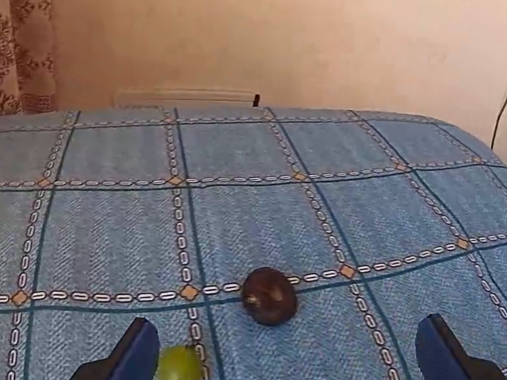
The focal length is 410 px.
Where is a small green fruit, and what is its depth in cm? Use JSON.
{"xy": [179, 371], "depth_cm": 21.5}
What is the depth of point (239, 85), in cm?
111.8
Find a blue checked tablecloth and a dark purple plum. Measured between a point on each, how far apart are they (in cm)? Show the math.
Blue checked tablecloth: at (134, 227), depth ~ 31.7 cm
Dark purple plum: at (269, 296), depth ~ 26.9 cm
Offset in the image plane ~ 12.2 cm
Depth offset = 31.7 - 26.9 = 4.8 cm
Total distance = sqrt(offset in the image plane**2 + depth offset**2) = sqrt(12.2**2 + 4.8**2) = 13.1 cm
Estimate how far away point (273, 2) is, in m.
0.981
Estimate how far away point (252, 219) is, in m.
0.351
